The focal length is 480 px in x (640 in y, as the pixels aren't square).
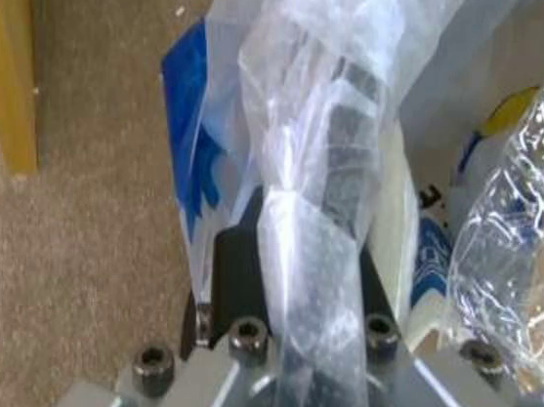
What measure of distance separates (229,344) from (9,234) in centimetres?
37.3

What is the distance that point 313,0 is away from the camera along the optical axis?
0.405ft

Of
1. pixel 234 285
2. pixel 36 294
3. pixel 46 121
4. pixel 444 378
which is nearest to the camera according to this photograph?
pixel 444 378

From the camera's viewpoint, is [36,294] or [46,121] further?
[46,121]

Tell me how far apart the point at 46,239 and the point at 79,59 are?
0.498ft

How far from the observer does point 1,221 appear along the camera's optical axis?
398 millimetres

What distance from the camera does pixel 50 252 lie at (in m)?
0.403

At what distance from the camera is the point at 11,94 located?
0.344 meters

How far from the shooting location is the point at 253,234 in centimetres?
12.4

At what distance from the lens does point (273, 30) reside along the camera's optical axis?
12.4cm

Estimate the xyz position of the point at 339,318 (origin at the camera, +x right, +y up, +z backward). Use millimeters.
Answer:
(14, -18, -101)

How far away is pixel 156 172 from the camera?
1.508 ft

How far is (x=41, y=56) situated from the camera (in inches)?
18.29

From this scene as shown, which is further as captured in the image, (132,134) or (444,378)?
(132,134)

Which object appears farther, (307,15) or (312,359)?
(307,15)

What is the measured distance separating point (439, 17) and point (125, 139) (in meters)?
0.380

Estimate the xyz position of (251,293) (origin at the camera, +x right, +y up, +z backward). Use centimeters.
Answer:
(-0.5, -1.6, -11.1)

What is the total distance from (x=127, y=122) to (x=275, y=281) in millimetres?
397

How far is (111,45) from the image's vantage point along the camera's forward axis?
49.2cm

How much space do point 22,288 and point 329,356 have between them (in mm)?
366

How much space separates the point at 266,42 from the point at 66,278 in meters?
0.337

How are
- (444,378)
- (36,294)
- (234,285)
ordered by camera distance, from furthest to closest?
(36,294) > (234,285) > (444,378)

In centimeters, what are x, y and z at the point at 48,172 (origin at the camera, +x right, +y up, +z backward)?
(-20.7, 2.2, -42.6)
